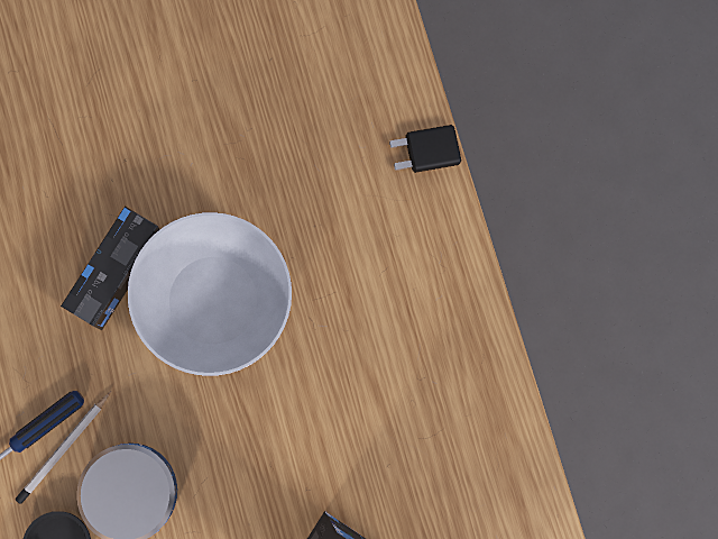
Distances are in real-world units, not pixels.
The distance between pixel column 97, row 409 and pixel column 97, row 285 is 0.114 m.
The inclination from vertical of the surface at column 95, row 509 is 90 deg.
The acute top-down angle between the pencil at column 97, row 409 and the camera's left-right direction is 51 deg.
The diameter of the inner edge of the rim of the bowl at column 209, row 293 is 0.137 m.
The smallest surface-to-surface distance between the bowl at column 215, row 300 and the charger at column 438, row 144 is 0.146 m.
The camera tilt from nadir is 10 deg.
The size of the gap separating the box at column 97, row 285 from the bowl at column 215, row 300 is 0.004 m.
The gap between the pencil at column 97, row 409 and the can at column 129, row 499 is 0.025 m.
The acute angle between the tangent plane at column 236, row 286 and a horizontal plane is 0 deg.
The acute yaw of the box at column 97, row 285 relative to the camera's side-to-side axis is 60 deg.
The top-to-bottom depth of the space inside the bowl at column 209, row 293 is 0.055 m.
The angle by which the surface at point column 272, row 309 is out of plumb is 41 deg.
